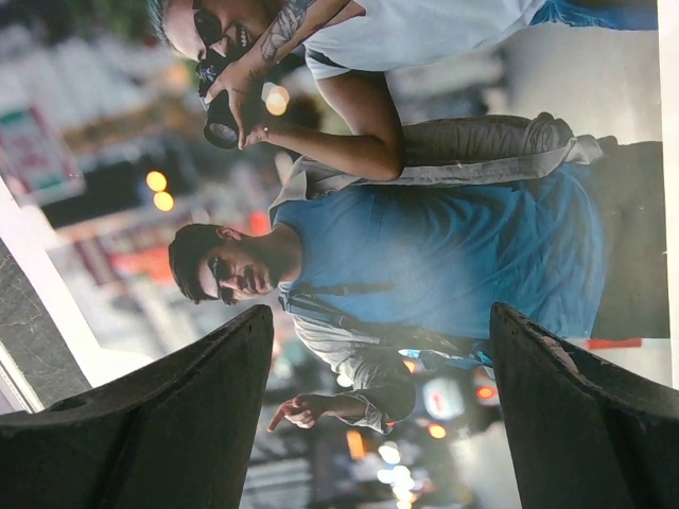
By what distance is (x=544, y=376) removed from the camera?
93 mm

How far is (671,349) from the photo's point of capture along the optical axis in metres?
0.19

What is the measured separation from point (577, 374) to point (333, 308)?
13.8 cm

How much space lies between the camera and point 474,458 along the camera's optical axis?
0.23 meters

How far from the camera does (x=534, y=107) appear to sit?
0.16m

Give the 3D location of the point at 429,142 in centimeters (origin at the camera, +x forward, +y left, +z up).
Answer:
(17.6, -3.5, 4.4)

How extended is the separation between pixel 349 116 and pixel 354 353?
109 millimetres

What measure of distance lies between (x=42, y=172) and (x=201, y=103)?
0.267ft

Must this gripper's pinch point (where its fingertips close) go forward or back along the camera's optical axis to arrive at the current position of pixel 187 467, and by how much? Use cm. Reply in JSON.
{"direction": "back", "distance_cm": 6.2}

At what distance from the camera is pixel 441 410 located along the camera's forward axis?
22.4cm

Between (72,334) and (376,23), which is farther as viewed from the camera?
(72,334)

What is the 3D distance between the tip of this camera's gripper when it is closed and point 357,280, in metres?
0.06

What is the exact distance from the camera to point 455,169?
17.9 cm

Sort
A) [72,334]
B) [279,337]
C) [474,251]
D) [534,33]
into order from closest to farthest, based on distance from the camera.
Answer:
[534,33] → [474,251] → [279,337] → [72,334]

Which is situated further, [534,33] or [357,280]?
[357,280]

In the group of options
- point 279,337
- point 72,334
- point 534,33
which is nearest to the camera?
point 534,33

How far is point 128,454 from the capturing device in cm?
6.8

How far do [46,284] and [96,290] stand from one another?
25mm

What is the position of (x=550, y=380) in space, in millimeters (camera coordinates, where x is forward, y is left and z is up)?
(91, -43, -26)

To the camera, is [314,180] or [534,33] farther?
[314,180]

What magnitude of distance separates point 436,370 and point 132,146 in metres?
0.17

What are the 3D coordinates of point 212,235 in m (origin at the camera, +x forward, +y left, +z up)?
(0.207, 0.055, 0.008)

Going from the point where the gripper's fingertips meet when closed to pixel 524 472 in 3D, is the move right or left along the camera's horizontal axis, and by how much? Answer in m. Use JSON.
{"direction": "right", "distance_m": 0.032}

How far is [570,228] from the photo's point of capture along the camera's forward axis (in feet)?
0.59

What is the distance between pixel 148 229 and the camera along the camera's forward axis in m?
0.21

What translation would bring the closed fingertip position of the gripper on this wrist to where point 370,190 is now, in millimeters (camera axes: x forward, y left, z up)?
(39, 0, 45)

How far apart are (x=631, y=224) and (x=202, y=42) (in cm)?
18.2
